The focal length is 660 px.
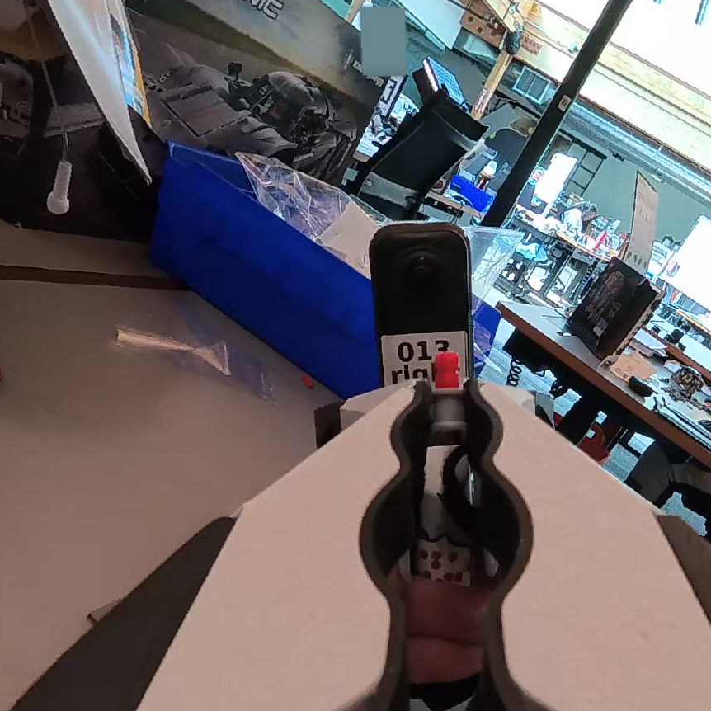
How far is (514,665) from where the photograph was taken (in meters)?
0.066

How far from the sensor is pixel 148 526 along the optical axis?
33.2 centimetres

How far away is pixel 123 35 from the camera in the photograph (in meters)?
0.462

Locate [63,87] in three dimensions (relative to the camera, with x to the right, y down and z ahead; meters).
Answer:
(-0.200, -0.182, 0.555)

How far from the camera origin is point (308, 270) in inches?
22.31

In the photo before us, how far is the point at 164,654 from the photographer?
0.074 metres

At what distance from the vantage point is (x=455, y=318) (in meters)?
0.306

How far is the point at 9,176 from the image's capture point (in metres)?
0.568

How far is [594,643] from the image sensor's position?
2.66 inches

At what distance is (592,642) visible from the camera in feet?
0.223
